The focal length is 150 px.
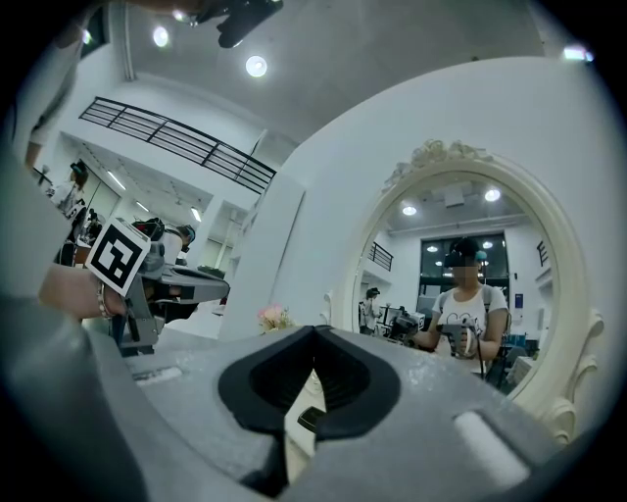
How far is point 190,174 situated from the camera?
2.25m

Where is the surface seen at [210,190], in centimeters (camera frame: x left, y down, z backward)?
(207.5, -118.1, -245.4)

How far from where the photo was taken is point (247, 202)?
2.87 metres

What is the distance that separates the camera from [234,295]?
2.476ft

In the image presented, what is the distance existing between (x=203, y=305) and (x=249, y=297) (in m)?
0.74

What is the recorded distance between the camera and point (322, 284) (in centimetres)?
52.6

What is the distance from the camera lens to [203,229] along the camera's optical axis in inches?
91.68

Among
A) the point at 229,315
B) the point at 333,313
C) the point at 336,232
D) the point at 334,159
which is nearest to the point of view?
the point at 333,313

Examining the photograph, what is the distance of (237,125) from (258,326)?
477.5cm

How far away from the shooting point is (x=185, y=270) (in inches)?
7.38

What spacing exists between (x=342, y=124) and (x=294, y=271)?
141.1cm

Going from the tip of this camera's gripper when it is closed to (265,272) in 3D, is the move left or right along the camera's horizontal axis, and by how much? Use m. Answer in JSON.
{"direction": "left", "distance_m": 0.293}

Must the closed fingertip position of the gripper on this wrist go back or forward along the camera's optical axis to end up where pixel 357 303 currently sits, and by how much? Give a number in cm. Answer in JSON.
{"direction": "forward", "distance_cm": 28.9}

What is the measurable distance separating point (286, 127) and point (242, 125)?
4.066ft

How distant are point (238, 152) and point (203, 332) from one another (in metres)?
3.78

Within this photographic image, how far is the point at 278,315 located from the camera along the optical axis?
16.50 inches

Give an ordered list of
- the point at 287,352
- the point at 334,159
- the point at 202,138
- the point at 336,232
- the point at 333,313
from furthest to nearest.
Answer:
the point at 202,138
the point at 334,159
the point at 336,232
the point at 333,313
the point at 287,352

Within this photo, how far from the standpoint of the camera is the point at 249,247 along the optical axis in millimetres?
832

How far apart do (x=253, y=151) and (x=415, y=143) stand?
13.766 feet

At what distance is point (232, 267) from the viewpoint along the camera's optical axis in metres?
1.33

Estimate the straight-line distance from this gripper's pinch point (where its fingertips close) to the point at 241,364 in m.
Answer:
0.06

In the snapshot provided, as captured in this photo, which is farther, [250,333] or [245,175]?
[245,175]

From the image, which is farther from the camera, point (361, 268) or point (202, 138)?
point (202, 138)

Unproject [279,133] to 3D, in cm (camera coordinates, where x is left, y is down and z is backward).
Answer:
(100.8, -334.2, -353.8)

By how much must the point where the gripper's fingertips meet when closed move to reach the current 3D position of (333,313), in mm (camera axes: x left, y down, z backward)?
(-59, 124, -287)

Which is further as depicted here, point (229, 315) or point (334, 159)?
point (334, 159)

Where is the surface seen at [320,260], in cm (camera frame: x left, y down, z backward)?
(-2.4, 4.1, -59.6)
